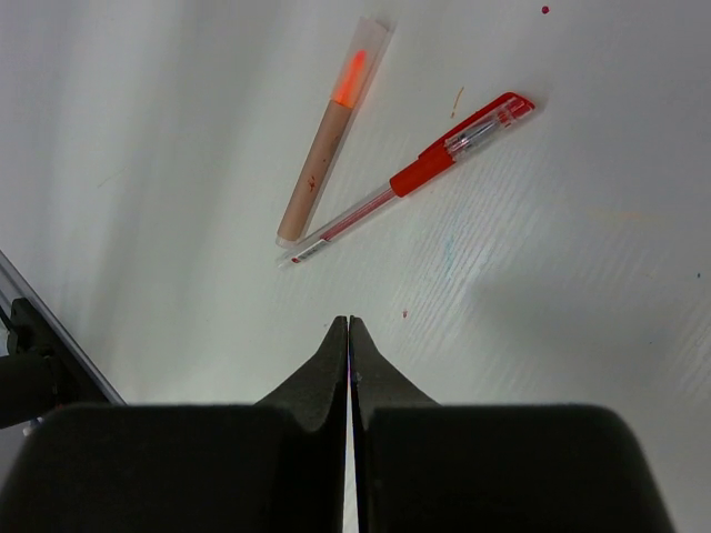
Operator: Which is farther from the spot the photo was taken from, pixel column 378, row 78 or pixel column 333, row 368?
A) pixel column 333, row 368
B) pixel column 378, row 78
Robot: B
Operator: Of pixel column 93, row 59 and pixel column 284, row 27, which is a longer way from the camera?
A) pixel column 93, row 59
B) pixel column 284, row 27
Robot: A
Operator: Pixel column 430, row 31 or pixel column 301, row 54: which one is farther away from the camera?
A) pixel column 430, row 31
B) pixel column 301, row 54
Robot: B
Operator: Along the viewing direction, how far away is pixel column 636, row 195?
A) 153 mm
B) 305 mm
C) 38 mm
D) 76 mm
Robot: A
Operator: How far is pixel column 301, row 54 from pixel column 93, row 59?
A) 432 mm
B) 219 mm
Robot: B
